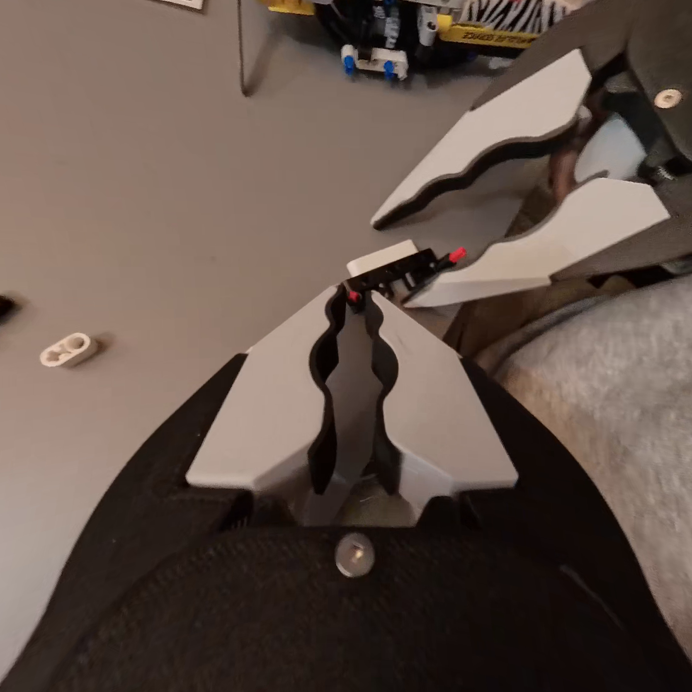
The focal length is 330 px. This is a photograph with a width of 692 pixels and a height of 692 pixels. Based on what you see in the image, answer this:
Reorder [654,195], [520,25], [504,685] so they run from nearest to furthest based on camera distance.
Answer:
1. [504,685]
2. [654,195]
3. [520,25]

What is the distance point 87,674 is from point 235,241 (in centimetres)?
14.6

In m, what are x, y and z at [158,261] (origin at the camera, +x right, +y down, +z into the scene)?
(-0.082, -0.038, 0.148)

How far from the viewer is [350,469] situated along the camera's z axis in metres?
0.147

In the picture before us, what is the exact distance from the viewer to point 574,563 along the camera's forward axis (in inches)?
2.10

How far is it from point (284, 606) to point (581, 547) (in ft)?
0.156

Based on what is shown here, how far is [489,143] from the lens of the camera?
131 mm

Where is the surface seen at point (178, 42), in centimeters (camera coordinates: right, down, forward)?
(-8.9, -16.3, 17.3)

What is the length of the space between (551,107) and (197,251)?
15.7 centimetres

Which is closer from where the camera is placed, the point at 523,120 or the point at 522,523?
the point at 522,523

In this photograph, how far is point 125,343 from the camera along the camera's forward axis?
0.139 metres

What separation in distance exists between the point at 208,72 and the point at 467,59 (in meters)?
0.159

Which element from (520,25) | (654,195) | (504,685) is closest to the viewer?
(504,685)

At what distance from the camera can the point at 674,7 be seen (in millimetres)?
97

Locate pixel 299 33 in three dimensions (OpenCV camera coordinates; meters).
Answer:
(-0.028, -0.189, 0.192)

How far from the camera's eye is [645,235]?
0.364 feet

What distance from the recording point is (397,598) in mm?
48

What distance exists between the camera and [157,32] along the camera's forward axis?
171mm

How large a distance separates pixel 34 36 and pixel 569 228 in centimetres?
25.8

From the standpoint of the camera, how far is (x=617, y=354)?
0.531 ft

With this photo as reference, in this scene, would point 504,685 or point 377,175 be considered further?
point 377,175

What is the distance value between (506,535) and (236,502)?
0.156ft

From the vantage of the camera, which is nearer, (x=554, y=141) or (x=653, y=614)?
(x=653, y=614)
